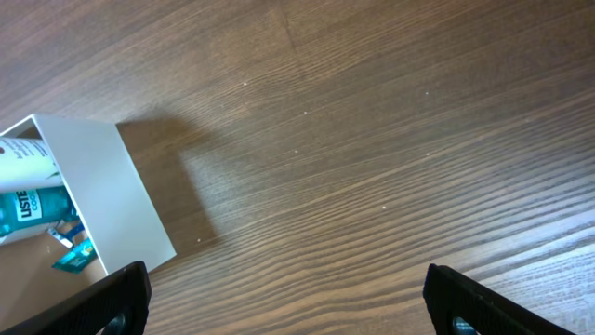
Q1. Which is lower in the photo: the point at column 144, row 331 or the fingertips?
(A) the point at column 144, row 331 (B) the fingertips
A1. A

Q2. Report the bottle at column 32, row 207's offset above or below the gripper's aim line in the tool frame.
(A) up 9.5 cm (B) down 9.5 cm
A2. B

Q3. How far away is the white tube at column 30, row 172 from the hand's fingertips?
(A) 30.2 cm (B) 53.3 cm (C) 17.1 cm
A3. A

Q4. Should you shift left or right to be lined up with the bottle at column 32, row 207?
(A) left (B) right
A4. A

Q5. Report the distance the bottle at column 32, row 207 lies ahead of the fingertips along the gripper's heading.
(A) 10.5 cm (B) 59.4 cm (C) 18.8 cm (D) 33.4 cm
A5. C

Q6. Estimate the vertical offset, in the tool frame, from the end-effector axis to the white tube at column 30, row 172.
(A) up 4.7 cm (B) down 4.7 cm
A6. B

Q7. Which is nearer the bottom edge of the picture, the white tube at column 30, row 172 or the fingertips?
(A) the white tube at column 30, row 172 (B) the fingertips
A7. B

